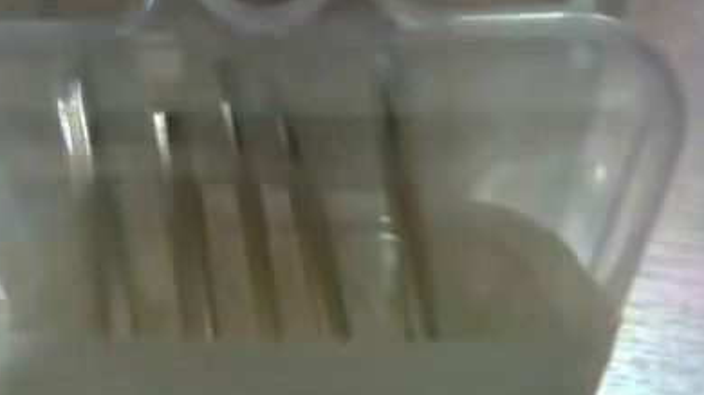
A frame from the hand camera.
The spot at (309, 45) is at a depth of 5 inches.
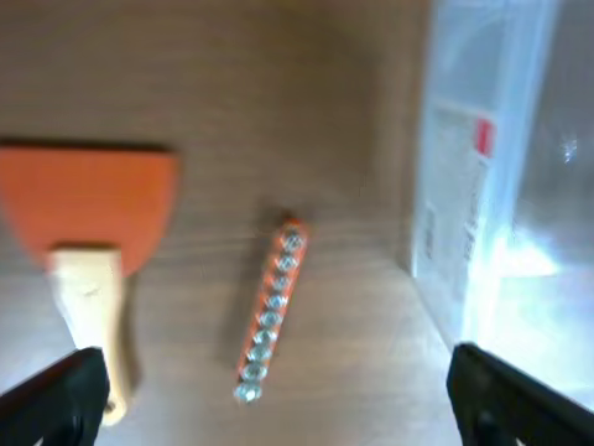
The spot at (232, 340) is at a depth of 10 inches.
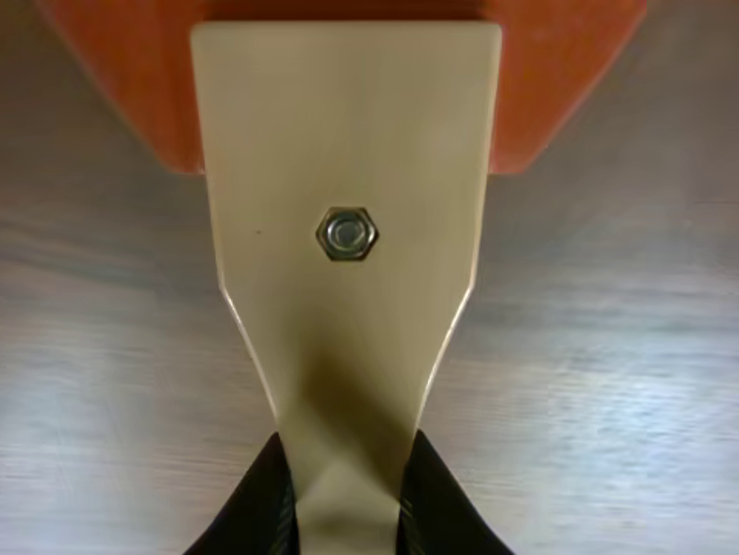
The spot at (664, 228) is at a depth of 6 inches.
